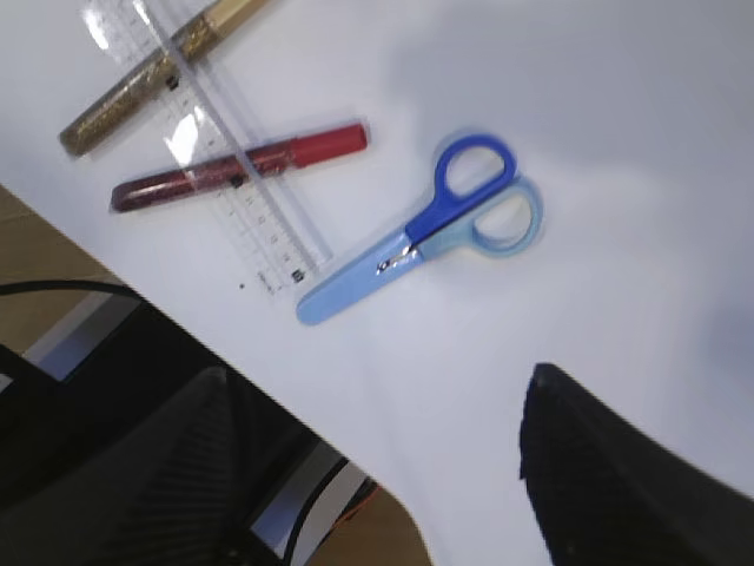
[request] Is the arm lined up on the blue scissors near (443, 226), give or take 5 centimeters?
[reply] Yes
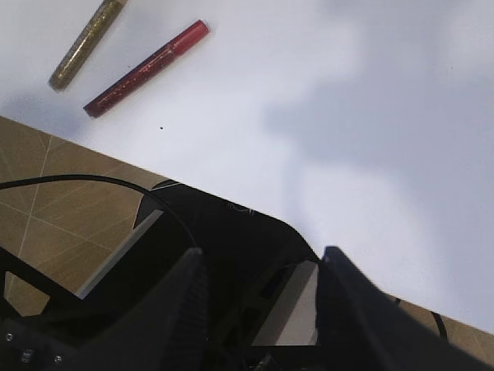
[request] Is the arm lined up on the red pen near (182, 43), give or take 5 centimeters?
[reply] No
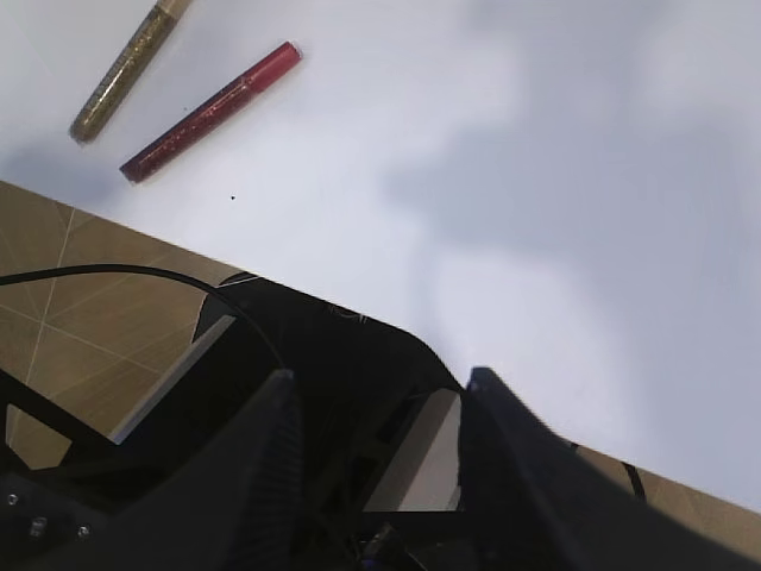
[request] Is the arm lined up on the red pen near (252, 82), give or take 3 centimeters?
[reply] No
